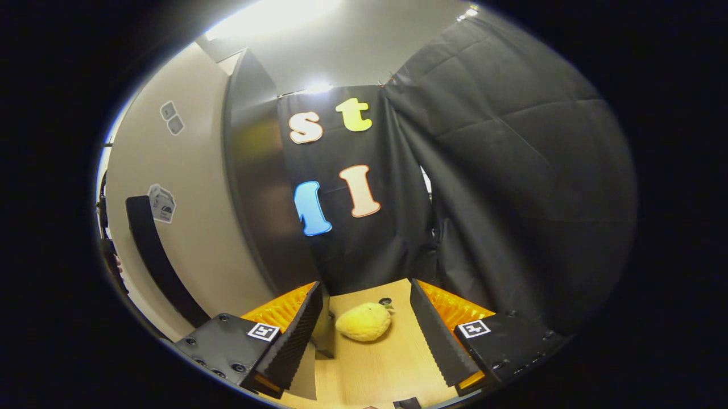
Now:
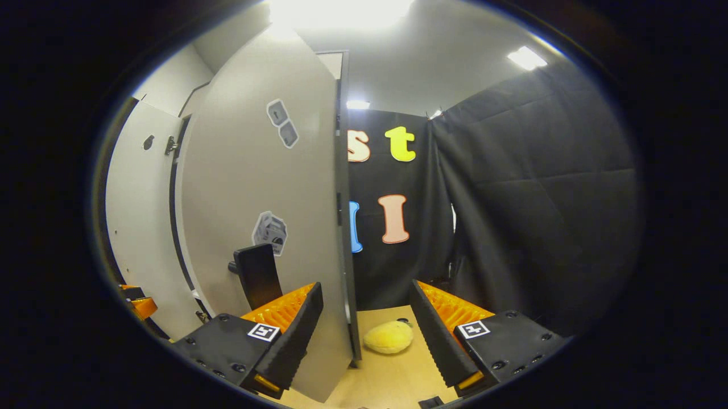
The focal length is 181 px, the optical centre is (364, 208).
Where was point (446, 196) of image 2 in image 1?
[412, 157]
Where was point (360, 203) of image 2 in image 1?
[321, 181]
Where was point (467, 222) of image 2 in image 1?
[438, 180]
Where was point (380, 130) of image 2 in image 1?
[330, 107]
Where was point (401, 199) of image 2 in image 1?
[363, 168]
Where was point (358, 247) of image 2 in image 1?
[327, 227]
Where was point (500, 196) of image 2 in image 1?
[465, 144]
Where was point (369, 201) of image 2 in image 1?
[329, 178]
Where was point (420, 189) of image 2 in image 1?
[384, 155]
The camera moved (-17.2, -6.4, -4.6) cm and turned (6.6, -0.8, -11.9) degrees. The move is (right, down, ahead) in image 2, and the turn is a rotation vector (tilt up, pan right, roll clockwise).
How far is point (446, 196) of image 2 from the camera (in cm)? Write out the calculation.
Same point in image 1: (412, 157)
Lens distortion: too large to triangulate
Depth ≈ 102.7 cm
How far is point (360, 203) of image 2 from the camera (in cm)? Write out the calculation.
Same point in image 1: (321, 181)
Lens distortion: small
Corrected for the turn = (321, 181) rotated by (-6.6, 0.8, 11.9) degrees = (328, 194)
Parallax in x = 328 - 360 = -32 px
Pixels from centre = 328 - 364 = -36 px
Depth = (focal length * move right - pixels from centre * move ahead) / parallax = (181 * (-17.2) - (-36) * (-4.6)) / (-32) = (-3113.2 - 165.6) / (-32) = -3278.8 / (-32) = 102.5 cm
